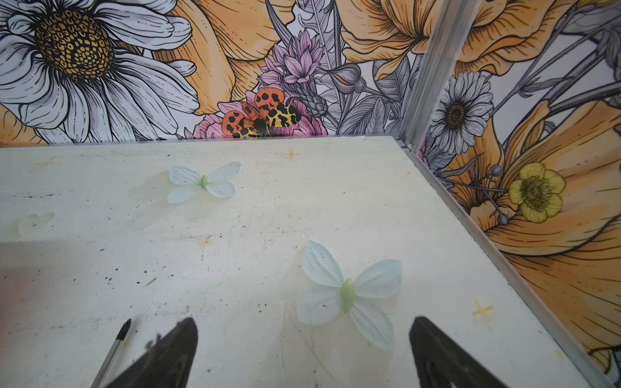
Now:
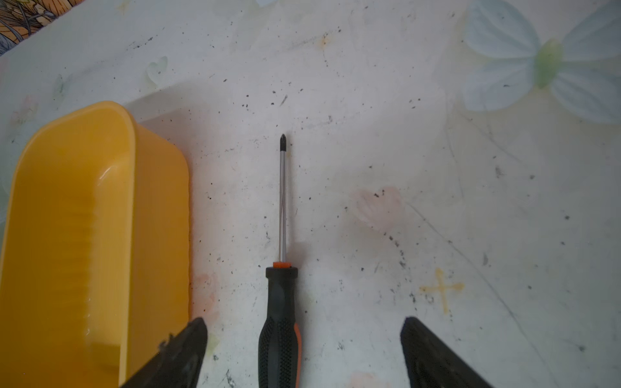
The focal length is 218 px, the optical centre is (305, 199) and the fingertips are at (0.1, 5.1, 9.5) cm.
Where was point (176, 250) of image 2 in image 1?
out of view
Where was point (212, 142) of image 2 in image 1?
[40, 314]
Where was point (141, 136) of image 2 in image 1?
out of view
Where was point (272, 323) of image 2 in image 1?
out of view
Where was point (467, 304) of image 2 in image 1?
out of view
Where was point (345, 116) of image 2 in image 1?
[202, 309]
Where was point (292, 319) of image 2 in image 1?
out of view
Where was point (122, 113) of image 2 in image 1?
out of view
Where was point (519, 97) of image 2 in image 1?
[332, 317]
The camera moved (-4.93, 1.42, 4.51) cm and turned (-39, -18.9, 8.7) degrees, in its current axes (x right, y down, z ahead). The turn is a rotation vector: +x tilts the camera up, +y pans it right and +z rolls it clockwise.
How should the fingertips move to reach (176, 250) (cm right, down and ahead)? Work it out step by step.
In image 1: out of view, so can't triangulate
Estimated depth ≈ 18.7 cm
Right of the camera ≈ -11.1 cm
Down from the camera ≈ 4.1 cm
From the fingertips = (right, down, depth) − fingertips = (-11.1, 4.1, 18.7) − (0.1, 5.1, 9.5) = (-11.2, -1.0, 9.2) cm
Would closing now pinch that exact spot? no
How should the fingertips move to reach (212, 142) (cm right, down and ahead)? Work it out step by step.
In image 1: (40, 314)
Lens distortion: small, but non-square pixels can throw off triangulation
Estimated depth ≈ 22.3 cm
Right of the camera ≈ -9.6 cm
Down from the camera ≈ -5.5 cm
From the fingertips = (right, down, depth) − fingertips = (-9.6, -5.5, 22.3) − (0.1, 5.1, 9.5) = (-9.7, -10.6, 12.8) cm
Would closing now pinch that exact spot? no
